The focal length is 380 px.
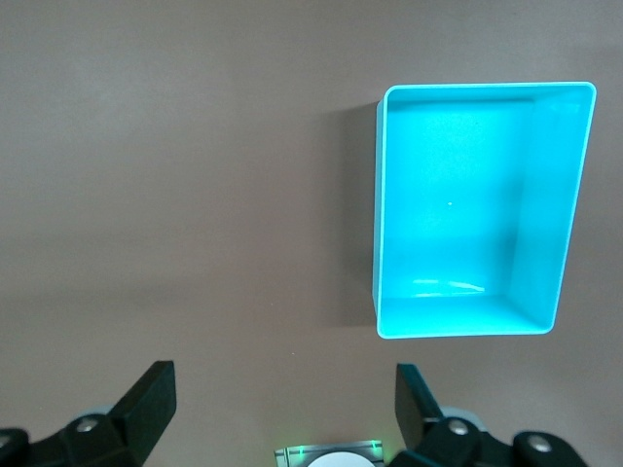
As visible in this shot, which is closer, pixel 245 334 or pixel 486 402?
pixel 245 334

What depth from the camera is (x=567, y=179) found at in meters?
0.466

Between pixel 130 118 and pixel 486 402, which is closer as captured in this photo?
pixel 130 118

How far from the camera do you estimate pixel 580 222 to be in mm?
569

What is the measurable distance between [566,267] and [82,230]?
0.748 metres

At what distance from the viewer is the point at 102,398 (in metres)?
0.644

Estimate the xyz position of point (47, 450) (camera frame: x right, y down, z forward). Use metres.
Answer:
(-0.072, 0.059, 0.101)

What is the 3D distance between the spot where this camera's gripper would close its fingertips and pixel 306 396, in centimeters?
53.3

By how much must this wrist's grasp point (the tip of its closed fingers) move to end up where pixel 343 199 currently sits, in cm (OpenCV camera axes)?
(5.4, -11.1, 39.0)

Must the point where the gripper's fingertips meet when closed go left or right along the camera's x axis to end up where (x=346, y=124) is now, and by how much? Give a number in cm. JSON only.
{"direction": "right", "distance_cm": 5.5}

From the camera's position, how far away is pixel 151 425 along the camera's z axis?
128mm

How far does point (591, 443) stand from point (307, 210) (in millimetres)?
681

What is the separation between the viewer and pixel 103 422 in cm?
10.7

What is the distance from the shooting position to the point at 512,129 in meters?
0.529

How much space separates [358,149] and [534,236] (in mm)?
280

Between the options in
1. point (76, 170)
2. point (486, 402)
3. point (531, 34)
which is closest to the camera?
point (531, 34)

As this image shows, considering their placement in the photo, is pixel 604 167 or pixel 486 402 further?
pixel 486 402

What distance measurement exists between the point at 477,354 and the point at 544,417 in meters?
0.193

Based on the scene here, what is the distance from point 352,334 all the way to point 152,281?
329 mm

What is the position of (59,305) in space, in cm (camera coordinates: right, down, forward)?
(-40.4, 11.3, 59.4)

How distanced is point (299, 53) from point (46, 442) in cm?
49.6

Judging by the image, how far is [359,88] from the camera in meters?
0.510

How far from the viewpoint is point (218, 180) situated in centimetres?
54.2

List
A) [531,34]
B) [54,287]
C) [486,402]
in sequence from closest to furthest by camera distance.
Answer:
[531,34]
[54,287]
[486,402]

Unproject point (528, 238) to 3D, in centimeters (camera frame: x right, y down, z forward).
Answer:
(31.4, 0.6, 54.8)

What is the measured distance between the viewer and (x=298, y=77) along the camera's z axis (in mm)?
505

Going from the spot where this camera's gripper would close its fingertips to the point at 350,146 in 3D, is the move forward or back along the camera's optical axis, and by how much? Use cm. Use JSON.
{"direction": "forward", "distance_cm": 36.8}
